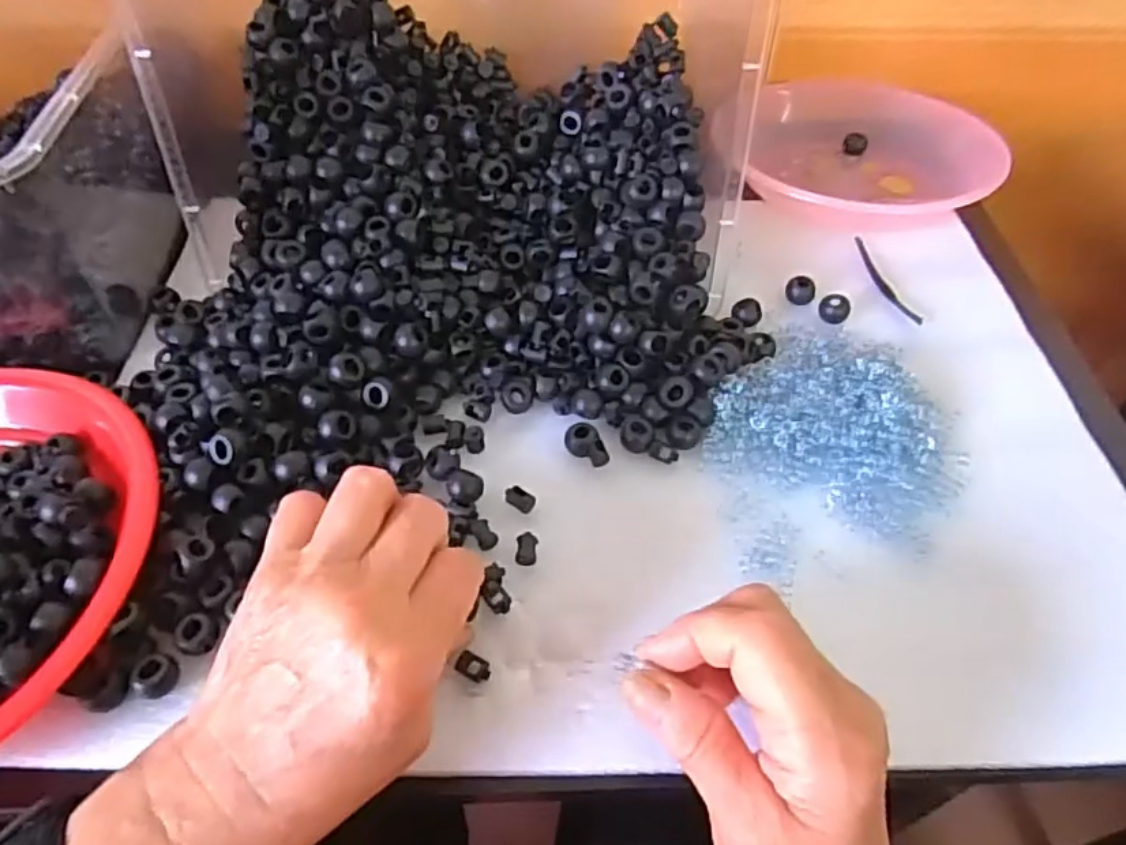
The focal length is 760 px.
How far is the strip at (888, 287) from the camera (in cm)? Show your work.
Opposite edges: (854, 239), (921, 325)
Actual size ≈ 6.9 cm
Apparent size = √((921 − 854)² + (325 − 239)²) = 109 px
Distance = focal length × actual size ÷ apparent size = 760 × 6.9 ÷ 109 = 48.1 cm
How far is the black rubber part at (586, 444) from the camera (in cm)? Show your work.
Opposite edges: (574, 423), (596, 467)
Actual size ≈ 2.5 cm
Apparent size = √((596 − 574)² + (467 − 423)²) = 49 px
Distance = focal length × actual size ÷ apparent size = 760 × 2.5 ÷ 49 = 38.8 cm
